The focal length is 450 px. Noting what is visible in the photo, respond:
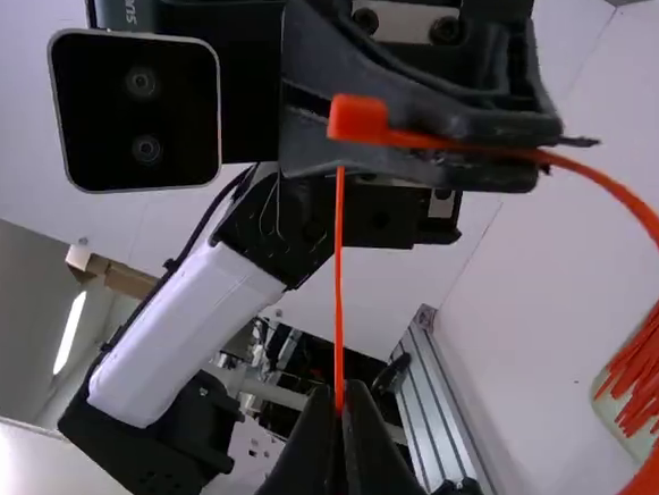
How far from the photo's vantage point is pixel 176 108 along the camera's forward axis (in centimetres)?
12.4

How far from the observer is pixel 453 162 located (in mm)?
63

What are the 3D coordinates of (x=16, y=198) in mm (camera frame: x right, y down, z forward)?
(-559, -88, 796)

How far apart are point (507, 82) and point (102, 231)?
0.863 metres

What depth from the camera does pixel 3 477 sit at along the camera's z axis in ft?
11.206

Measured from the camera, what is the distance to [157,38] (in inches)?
4.59

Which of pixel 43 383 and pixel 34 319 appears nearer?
pixel 34 319

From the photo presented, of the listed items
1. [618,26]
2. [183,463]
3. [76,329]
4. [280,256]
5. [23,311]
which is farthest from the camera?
[76,329]

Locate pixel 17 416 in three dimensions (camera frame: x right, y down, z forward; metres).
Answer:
(-2.732, 1.476, 3.920)

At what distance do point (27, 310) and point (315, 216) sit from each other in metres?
4.309

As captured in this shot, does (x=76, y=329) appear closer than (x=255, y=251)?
No

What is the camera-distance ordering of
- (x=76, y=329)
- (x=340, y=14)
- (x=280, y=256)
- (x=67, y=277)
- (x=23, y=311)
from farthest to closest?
(x=76, y=329) → (x=67, y=277) → (x=23, y=311) → (x=280, y=256) → (x=340, y=14)

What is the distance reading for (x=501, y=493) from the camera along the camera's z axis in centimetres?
56.0

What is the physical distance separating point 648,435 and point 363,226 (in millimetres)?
440

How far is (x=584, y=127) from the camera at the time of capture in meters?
0.683

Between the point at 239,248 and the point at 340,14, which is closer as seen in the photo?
the point at 340,14

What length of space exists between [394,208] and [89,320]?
17.791ft

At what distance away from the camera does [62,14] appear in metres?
0.687

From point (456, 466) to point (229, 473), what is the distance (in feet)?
1.235

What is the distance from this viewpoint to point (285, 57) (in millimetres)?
121

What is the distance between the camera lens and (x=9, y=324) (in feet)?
11.419

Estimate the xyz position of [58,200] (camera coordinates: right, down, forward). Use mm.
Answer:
(-486, -85, 799)

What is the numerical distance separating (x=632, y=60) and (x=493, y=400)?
1.764ft
